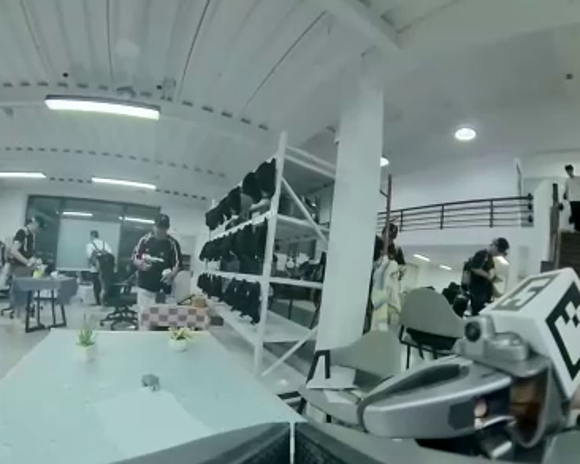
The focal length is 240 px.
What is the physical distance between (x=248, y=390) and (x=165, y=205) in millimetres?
5579

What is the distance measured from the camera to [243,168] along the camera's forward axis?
447.0 cm

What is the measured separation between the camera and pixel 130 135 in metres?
3.287

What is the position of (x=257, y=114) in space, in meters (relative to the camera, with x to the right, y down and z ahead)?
(-0.385, -1.453, 2.949)

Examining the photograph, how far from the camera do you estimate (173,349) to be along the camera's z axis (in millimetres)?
664

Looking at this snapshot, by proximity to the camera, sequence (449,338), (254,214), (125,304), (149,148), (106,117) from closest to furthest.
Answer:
(449,338)
(254,214)
(106,117)
(125,304)
(149,148)

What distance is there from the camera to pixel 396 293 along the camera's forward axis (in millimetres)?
1795

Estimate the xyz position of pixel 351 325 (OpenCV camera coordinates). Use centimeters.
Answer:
(43.6, 64.0, 155.3)

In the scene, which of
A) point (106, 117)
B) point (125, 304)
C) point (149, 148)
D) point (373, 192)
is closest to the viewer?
point (373, 192)

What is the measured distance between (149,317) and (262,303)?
1234 millimetres

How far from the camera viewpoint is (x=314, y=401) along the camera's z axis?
3.274ft

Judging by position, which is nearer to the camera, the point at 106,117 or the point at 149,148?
the point at 106,117

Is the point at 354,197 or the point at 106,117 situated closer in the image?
the point at 354,197

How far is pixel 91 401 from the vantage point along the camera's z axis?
304 millimetres

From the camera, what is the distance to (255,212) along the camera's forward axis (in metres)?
2.184

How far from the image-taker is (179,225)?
17.351 ft

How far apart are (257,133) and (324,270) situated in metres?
2.180

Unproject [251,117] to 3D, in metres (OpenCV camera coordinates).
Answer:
(-0.470, -1.444, 3.008)

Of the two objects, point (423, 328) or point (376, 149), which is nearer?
point (423, 328)

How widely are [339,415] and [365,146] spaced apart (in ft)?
5.818

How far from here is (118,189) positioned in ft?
15.719

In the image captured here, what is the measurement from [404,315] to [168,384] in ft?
4.953

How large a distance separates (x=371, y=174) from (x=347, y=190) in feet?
0.738
